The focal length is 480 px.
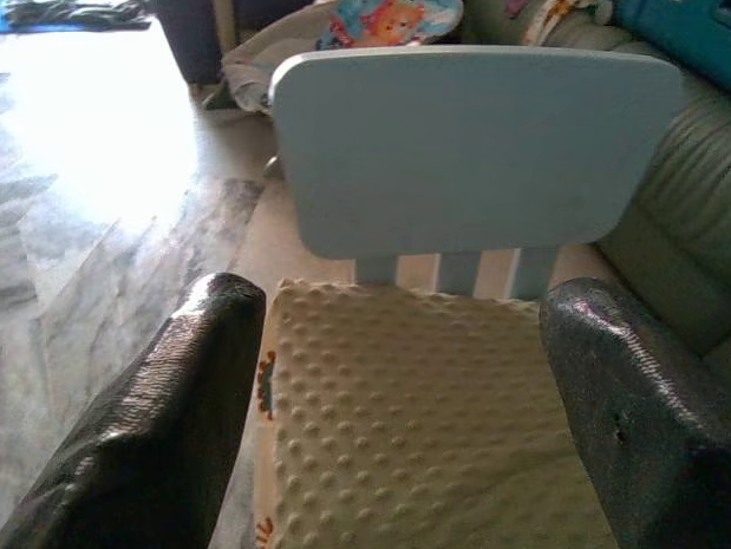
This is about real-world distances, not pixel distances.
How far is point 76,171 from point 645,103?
1.302m

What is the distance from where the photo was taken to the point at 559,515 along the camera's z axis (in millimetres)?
367

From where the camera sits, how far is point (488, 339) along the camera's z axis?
46.4 centimetres

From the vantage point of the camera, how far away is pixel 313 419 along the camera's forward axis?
0.391 metres

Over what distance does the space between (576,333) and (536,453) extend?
0.350 meters

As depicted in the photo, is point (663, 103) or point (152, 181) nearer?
point (663, 103)

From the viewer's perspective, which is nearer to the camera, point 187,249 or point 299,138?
point 299,138

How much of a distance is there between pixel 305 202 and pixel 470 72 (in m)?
0.172

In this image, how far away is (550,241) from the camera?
1.642ft

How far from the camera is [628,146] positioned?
1.459 feet

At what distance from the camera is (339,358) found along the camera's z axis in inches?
16.86

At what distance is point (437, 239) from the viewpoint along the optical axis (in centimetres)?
47.3

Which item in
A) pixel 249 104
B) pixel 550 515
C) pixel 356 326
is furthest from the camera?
pixel 249 104

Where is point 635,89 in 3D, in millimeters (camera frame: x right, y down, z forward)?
(233, -159, 411)

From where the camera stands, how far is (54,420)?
815 mm

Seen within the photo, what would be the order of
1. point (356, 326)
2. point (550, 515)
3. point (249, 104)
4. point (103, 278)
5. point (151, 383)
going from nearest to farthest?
point (151, 383)
point (550, 515)
point (356, 326)
point (103, 278)
point (249, 104)

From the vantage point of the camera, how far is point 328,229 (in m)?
0.445

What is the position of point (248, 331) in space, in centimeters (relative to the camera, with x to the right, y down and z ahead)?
(-2.2, 1.1, 9.1)

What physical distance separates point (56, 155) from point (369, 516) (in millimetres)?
1359

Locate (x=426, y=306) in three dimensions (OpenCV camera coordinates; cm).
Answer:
(6.2, 3.2, 48.2)

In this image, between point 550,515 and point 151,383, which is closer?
point 151,383

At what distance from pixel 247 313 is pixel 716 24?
1.043 meters

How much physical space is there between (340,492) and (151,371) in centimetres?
32.0
